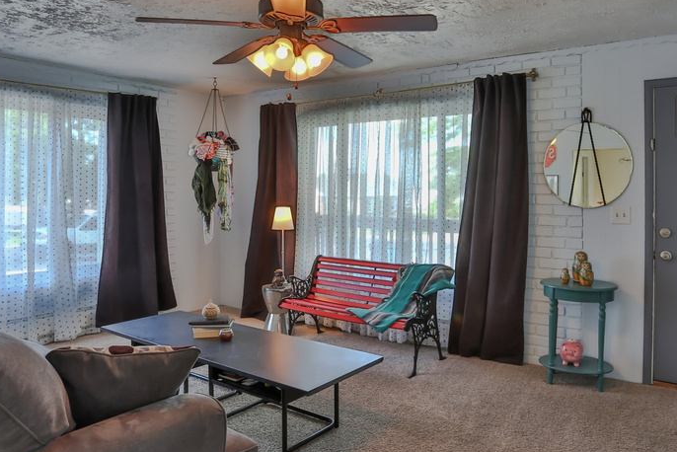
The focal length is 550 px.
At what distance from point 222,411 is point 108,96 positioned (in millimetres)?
4124

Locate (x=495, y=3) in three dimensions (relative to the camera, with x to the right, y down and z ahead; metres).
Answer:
(0.91, -1.29, 3.05)

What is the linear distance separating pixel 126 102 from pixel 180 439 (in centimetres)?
424

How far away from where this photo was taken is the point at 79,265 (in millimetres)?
5099

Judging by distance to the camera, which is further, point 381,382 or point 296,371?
point 381,382

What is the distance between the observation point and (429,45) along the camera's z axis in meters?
3.97

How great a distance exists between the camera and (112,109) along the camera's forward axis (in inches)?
201

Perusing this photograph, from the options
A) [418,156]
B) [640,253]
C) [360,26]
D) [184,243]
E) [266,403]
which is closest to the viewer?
[360,26]

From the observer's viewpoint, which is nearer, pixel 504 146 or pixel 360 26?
pixel 360 26

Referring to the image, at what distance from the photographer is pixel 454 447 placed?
288 centimetres

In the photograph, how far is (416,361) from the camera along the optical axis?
416 centimetres

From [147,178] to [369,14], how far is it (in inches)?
117

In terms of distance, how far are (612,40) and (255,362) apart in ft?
10.5

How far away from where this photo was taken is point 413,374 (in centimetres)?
396

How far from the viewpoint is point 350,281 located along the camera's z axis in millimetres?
4946

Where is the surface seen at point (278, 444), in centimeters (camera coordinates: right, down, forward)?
(-30, 112, 297)

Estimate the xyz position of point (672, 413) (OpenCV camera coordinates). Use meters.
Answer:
(1.98, 1.10, 3.25)

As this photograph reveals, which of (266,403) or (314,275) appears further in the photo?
(314,275)

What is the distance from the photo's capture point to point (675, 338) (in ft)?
12.0

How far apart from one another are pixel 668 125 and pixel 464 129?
149 cm

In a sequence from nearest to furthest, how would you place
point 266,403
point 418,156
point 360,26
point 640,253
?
1. point 360,26
2. point 266,403
3. point 640,253
4. point 418,156

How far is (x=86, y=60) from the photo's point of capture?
15.2 feet

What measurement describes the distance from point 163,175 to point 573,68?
3.95 metres
